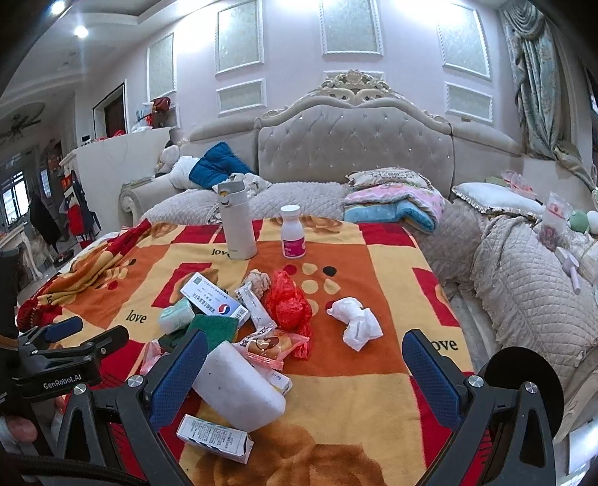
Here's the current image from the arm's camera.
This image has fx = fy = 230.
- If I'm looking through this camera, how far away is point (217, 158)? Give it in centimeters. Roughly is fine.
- 172 cm
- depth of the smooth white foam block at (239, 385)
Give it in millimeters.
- 167 mm
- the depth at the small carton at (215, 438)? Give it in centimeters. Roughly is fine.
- 15 cm
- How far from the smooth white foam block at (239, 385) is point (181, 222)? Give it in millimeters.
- 1358 mm
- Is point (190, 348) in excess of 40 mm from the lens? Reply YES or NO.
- YES
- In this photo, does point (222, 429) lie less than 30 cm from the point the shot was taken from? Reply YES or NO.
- YES
